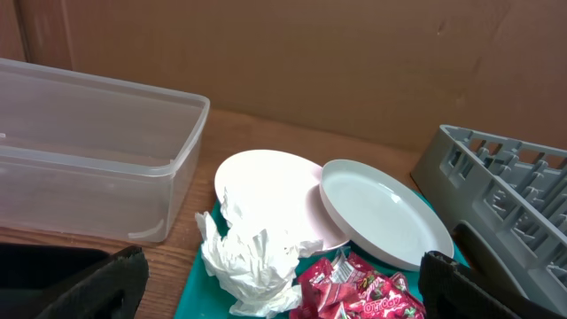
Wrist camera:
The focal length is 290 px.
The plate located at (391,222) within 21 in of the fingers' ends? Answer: Yes
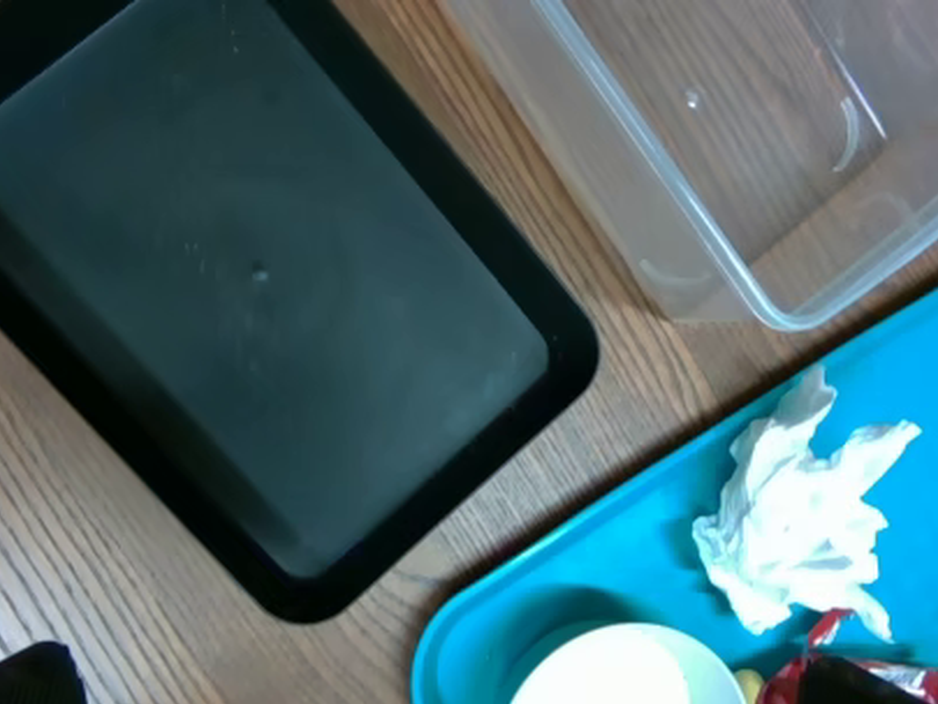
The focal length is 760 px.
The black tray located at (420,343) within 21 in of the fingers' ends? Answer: Yes
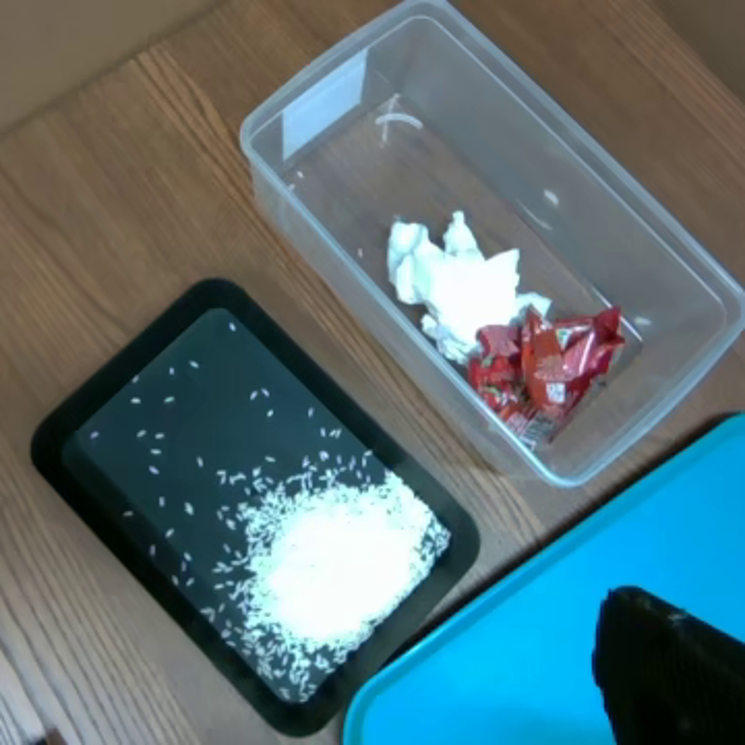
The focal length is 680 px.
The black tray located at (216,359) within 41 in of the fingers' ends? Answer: Yes
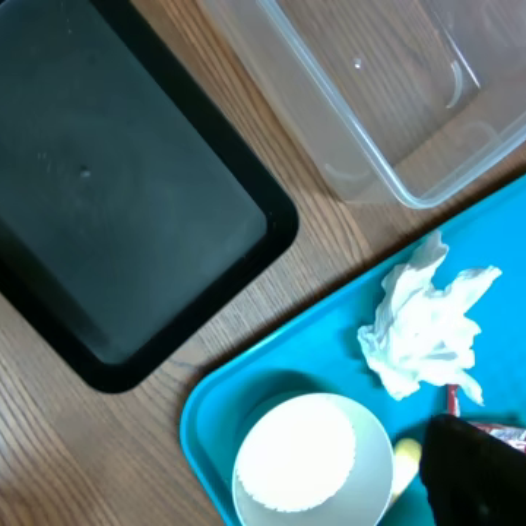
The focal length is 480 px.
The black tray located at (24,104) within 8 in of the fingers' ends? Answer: No
